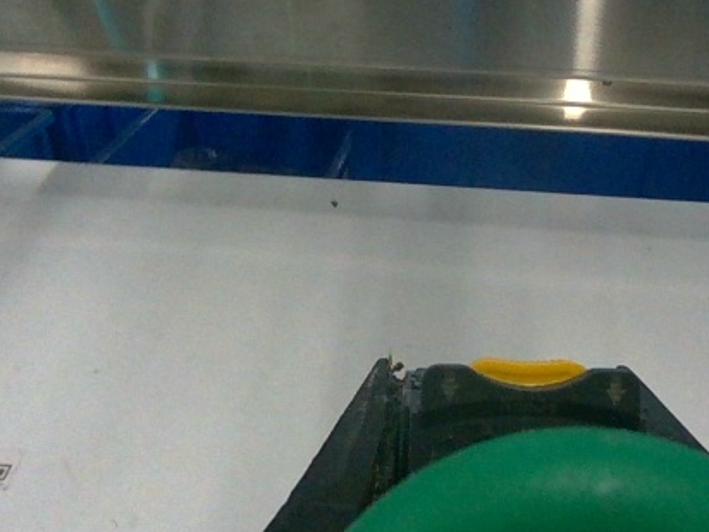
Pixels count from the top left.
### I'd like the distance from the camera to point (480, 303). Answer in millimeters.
392 mm

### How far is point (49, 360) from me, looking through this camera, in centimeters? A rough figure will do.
40 cm

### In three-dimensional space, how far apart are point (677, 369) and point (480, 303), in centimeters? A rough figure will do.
11 cm

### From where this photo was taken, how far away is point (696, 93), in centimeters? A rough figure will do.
33 cm

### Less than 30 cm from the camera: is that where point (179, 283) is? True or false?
false

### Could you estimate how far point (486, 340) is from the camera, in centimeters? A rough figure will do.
37 cm

